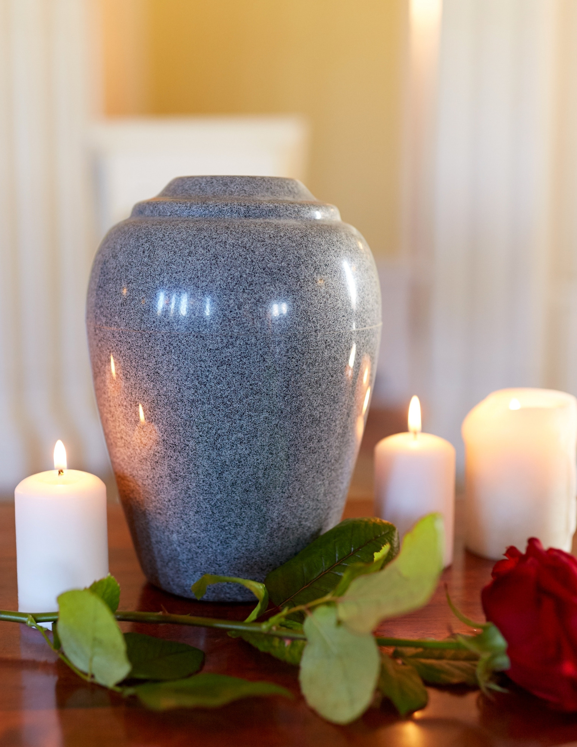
What's the actual width across the gray speckled urn at <230, 373> (cm)?
16.8
distance camera the short white candle at <59, 534>
Answer in cm.
67.3
I'm wondering whether the short white candle at <59, 534> is less wide than 10 cm.
Yes.
Quick question, how long is the urn lid (cm)?
12.4
